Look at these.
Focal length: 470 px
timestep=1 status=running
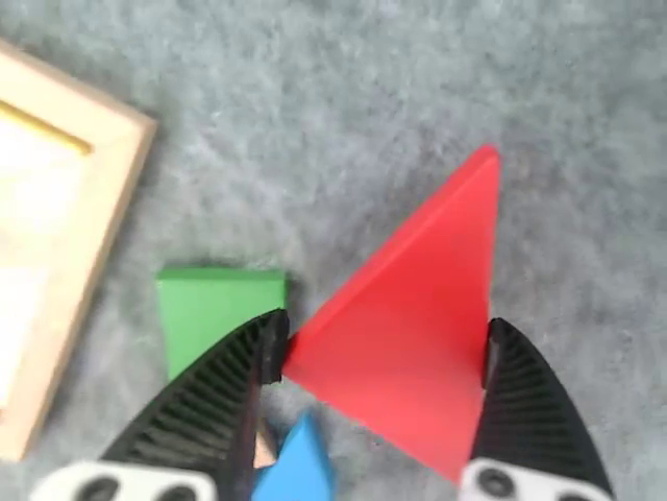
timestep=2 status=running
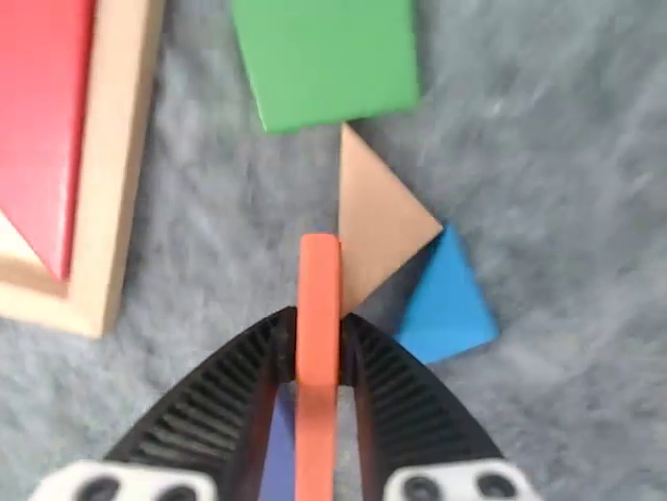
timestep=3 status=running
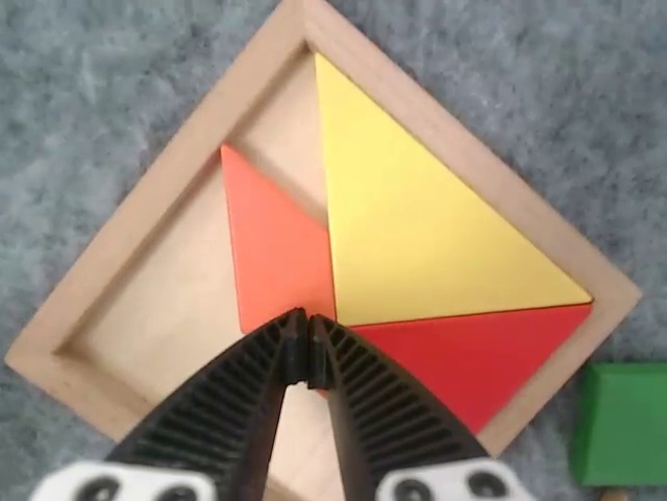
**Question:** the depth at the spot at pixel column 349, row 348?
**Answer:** About 10.8 centimetres

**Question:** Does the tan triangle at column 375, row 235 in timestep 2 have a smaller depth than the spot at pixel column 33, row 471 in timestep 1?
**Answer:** Yes

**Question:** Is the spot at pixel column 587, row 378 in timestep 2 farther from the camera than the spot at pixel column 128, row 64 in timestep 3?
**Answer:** Yes

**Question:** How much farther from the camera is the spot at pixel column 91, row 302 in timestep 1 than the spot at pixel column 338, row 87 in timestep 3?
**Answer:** 2.4 centimetres

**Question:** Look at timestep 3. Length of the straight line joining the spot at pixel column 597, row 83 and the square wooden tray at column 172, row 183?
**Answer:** About 11.2 centimetres

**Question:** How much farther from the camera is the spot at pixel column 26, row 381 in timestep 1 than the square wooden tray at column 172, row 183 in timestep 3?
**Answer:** 2.6 centimetres

